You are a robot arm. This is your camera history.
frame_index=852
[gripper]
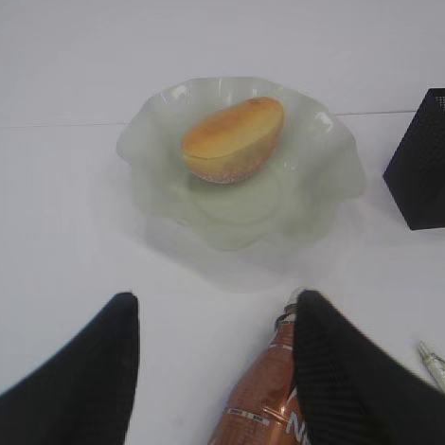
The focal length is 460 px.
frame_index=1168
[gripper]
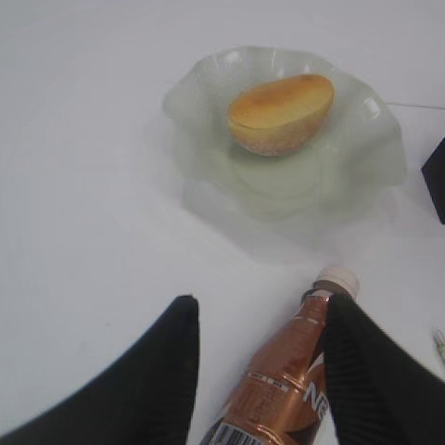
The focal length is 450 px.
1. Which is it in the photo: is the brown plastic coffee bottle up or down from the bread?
down
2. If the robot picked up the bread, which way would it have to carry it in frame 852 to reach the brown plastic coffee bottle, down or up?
down
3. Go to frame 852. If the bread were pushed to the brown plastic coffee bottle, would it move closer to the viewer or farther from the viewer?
closer
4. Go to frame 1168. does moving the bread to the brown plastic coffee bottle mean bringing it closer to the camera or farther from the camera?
closer
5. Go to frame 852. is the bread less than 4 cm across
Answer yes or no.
no
